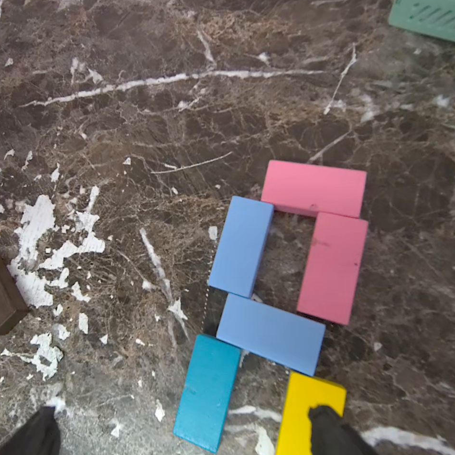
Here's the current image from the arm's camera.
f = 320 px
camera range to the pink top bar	8.2 inches.
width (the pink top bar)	1.2 inches.
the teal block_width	1.2 inches.
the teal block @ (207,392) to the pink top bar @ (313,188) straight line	5.5 inches.
